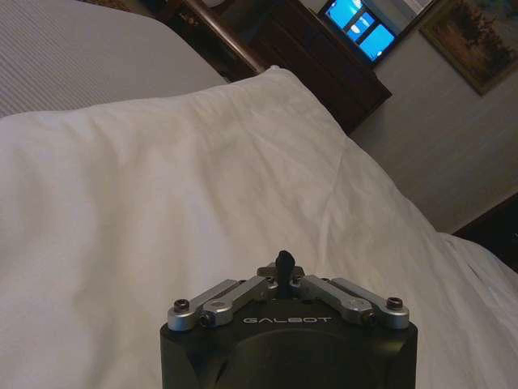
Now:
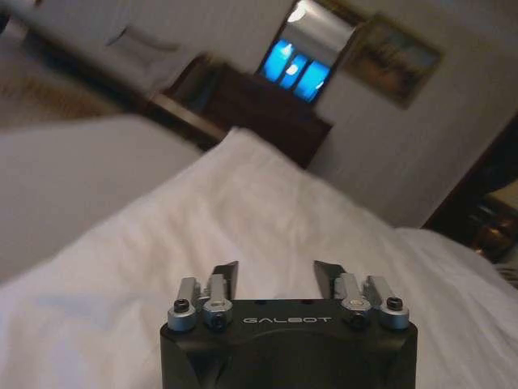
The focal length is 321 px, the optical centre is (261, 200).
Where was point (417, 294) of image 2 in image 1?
[477, 346]
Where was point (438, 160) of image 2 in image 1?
[499, 163]
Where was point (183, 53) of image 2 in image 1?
out of view
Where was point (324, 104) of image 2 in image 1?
[387, 69]
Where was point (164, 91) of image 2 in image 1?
[210, 8]
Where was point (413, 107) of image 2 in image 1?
[491, 94]
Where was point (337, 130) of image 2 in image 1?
[392, 103]
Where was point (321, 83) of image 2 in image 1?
[391, 42]
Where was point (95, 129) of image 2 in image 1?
[98, 14]
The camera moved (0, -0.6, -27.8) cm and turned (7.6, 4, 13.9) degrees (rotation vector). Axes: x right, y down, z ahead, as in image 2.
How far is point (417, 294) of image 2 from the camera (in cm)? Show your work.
Same point in image 1: (477, 346)
Lens distortion: small
Corrected for the turn = (477, 346) rotated by (-7.6, -4, -13.9) degrees = (491, 336)
Parallax in x = 491 - 417 = 74 px
Pixels from centre = 491 - 261 = 230 px
Depth = (focal length × move right - pixels from centre × move ahead) / parallax = (321 × 0 - 230 × (-27.8)) / 74 = (0 - (-6394)) / 74 = 6394 / 74 = 86.4 cm
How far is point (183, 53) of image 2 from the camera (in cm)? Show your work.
Same point in image 1: out of view, so can't triangulate
Estimated depth ≈ 311.8 cm
